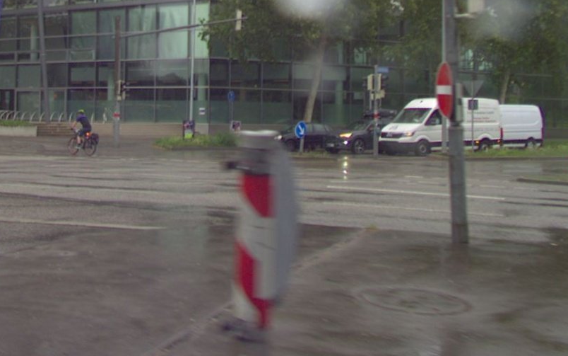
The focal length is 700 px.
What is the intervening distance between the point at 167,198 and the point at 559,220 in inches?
238

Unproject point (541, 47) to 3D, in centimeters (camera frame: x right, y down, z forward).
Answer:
(1693, -870, 5142)

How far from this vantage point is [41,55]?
5220 cm

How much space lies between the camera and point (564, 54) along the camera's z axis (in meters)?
49.9

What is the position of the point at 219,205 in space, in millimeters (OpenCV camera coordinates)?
(-1089, 454, 11892)

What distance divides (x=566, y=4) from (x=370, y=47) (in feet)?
35.7

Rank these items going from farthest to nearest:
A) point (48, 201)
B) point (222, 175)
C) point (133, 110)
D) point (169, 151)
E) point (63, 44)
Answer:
point (133, 110), point (63, 44), point (169, 151), point (222, 175), point (48, 201)

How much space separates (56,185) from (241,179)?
4805 millimetres

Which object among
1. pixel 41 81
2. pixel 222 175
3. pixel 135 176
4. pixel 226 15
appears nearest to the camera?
pixel 135 176

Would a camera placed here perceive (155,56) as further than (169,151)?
Yes

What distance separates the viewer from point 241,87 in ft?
161

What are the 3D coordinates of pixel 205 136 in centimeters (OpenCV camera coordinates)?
(-436, -217, 3974)

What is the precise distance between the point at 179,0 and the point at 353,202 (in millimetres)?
37824

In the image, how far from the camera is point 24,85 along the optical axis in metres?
53.1

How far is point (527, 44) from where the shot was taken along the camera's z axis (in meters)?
45.8

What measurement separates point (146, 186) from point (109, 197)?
189 cm

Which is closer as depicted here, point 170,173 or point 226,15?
point 170,173

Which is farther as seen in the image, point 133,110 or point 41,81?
point 133,110

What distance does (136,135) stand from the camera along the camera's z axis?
147 feet

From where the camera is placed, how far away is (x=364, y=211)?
11.7 m

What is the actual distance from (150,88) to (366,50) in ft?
49.1

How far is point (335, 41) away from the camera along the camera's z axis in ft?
133

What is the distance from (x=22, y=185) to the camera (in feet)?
43.1
